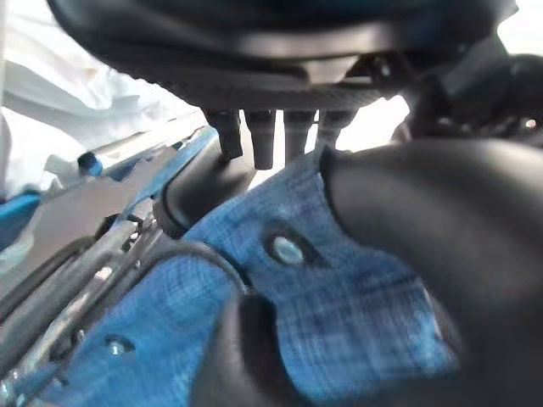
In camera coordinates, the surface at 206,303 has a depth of 91 mm.
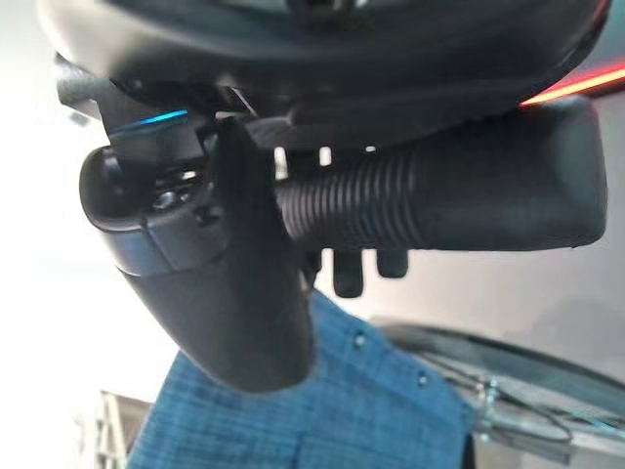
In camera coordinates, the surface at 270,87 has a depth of 52 mm.
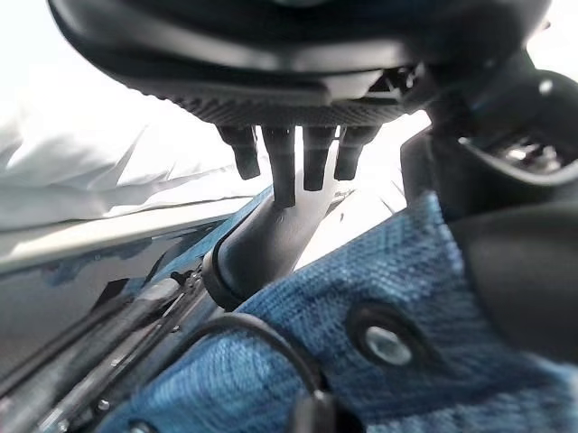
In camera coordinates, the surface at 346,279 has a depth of 77 mm.
